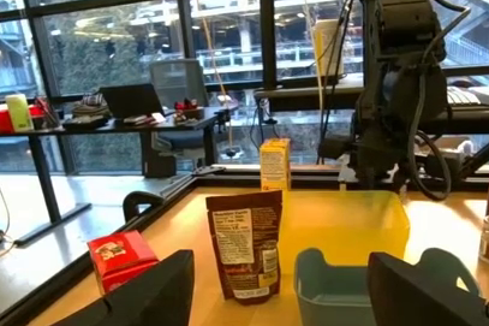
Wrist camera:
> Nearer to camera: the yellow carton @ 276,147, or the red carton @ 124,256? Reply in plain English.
I'd say the red carton.
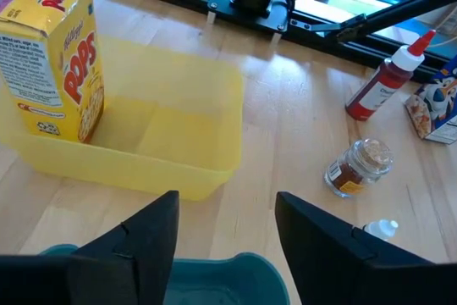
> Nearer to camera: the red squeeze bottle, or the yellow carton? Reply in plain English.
I'd say the yellow carton.
